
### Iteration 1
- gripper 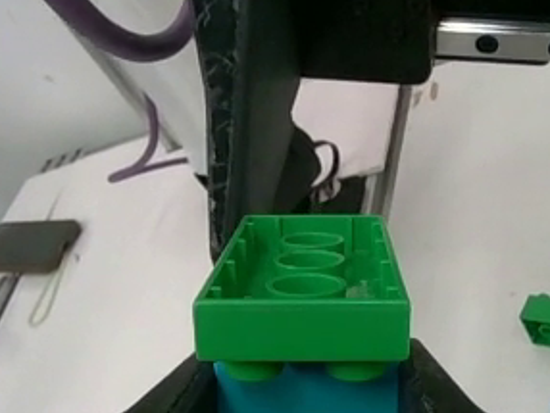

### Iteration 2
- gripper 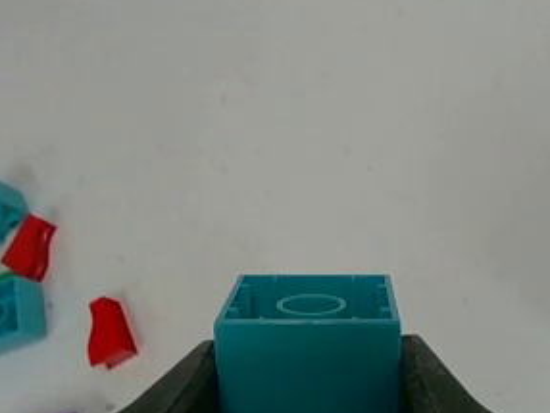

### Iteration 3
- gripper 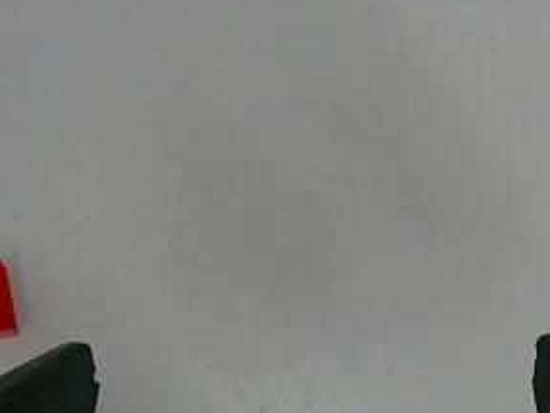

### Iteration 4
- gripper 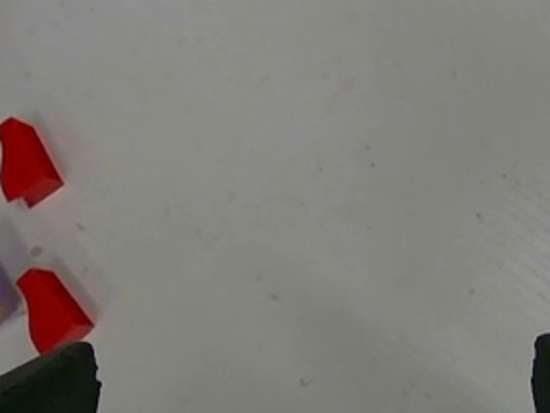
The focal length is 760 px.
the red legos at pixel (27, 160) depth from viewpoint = 32.5 centimeters
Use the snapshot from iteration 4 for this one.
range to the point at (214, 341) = 30.0 centimeters
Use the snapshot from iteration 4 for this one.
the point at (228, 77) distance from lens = 31.9 centimeters
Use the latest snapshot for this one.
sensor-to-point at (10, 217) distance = 33.8 centimeters
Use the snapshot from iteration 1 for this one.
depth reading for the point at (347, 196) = 71.5 centimeters
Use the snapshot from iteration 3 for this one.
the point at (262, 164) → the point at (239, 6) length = 8.9 centimeters
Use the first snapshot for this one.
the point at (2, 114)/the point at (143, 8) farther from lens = The point at (2, 114)
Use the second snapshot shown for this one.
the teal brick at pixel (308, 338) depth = 13.0 centimeters
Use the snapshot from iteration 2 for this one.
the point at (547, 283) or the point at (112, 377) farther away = The point at (112, 377)
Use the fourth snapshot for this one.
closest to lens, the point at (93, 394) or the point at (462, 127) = The point at (93, 394)
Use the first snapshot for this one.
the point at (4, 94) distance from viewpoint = 113.3 centimeters
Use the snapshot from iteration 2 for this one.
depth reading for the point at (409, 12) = 39.7 centimeters
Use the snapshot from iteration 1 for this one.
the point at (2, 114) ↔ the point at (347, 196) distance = 65.8 centimeters
